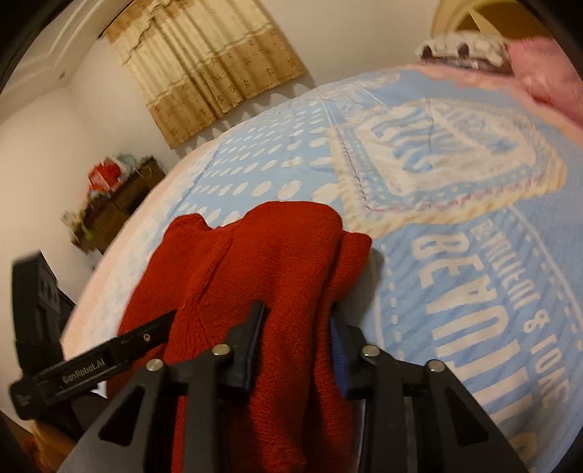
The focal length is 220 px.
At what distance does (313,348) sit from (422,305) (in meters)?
0.065

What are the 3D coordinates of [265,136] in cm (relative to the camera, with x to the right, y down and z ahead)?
(-7.1, -29.3, 51.9)

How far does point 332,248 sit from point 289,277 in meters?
0.031

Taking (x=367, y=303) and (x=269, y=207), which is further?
(x=269, y=207)

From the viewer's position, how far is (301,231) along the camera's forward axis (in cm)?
13.8

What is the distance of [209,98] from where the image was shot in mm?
1600

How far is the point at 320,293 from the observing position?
0.111 metres

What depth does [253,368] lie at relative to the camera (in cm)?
7.4

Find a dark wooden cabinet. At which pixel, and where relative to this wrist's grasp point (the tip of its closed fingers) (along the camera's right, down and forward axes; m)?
(113, 204), offset (-1.603, -0.451, 1.360)

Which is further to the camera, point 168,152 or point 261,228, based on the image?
point 168,152

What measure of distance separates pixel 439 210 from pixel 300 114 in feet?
1.768

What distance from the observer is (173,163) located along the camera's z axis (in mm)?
2155

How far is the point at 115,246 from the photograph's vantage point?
0.627 metres

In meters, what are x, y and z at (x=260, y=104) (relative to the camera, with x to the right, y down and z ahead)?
(-0.302, -1.355, 1.743)

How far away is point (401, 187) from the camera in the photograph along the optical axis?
17.5 centimetres

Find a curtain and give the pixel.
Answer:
(208, 62)

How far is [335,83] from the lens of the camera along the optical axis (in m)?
0.827

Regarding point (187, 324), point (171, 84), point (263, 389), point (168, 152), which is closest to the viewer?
point (263, 389)

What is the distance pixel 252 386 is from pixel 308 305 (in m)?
0.046
